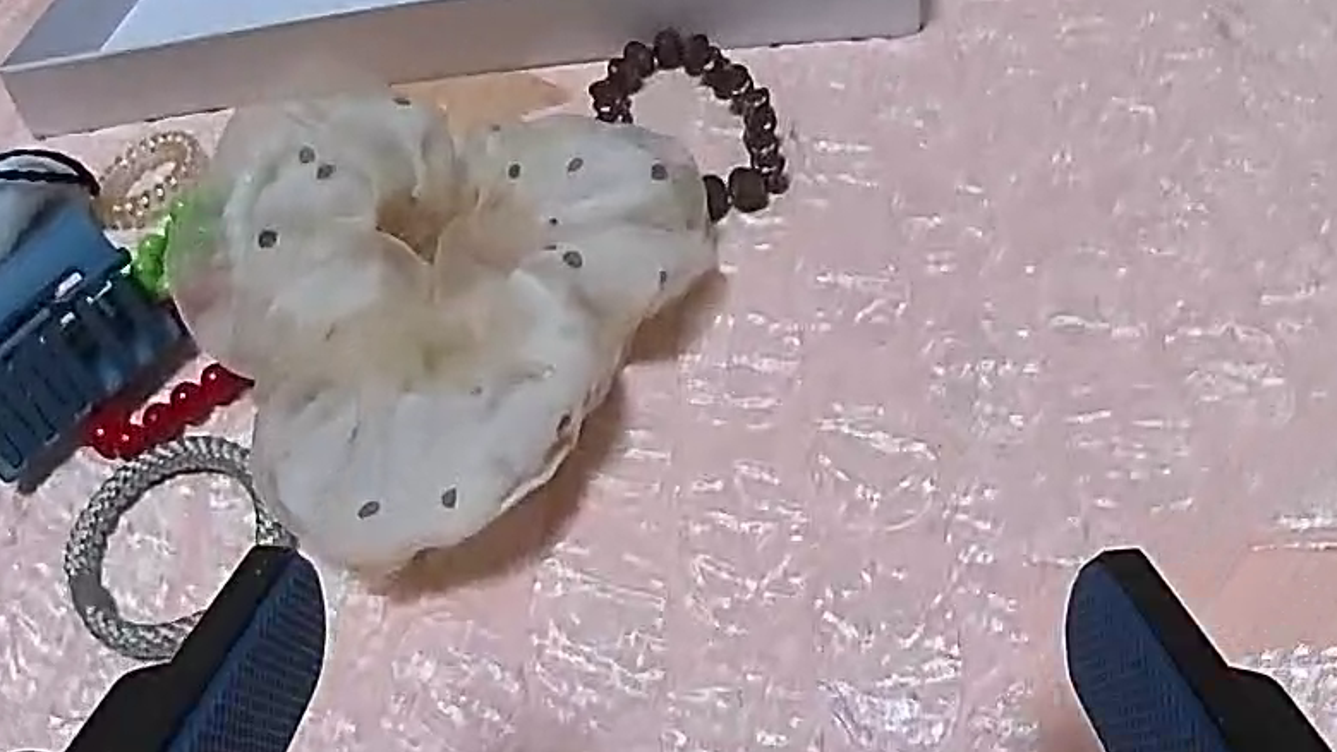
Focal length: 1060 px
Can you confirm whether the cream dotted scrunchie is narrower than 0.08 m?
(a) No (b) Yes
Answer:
a
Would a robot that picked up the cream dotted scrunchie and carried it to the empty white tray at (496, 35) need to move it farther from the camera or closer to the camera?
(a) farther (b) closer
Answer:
a
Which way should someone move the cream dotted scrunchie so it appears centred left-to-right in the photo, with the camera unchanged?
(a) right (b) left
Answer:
a
